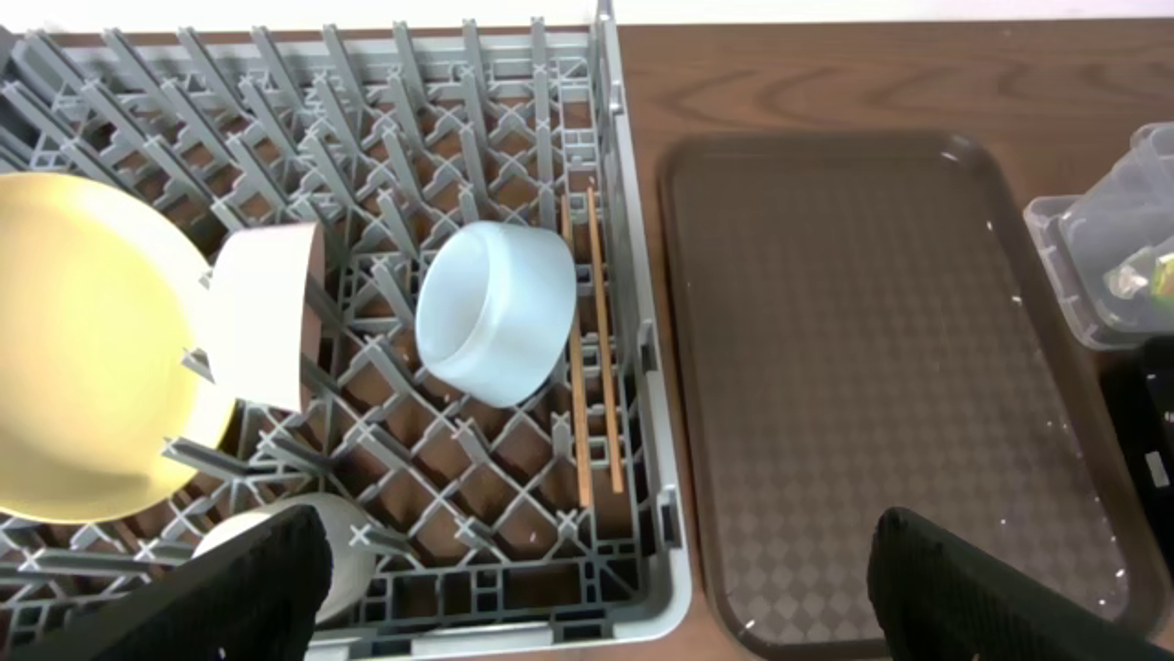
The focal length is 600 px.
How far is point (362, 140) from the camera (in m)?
0.51
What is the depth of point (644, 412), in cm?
34.1
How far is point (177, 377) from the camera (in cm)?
37.3
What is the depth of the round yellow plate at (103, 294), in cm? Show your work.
Real size ≈ 18.3 cm
Opposite edges: (117, 191), (117, 516)
Size in the image = 516 − 191 = 325 px
Depth = focal length × real size / size in the image = 600 × 18.3 / 325 = 33.8 cm
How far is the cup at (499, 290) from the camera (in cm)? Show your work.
Real size ≈ 10.2 cm
Opposite edges: (474, 395), (516, 226)
Size in the image = √((516 − 474)² + (395 − 226)²) = 174 px
Depth = focal length × real size / size in the image = 600 × 10.2 / 174 = 35.2 cm
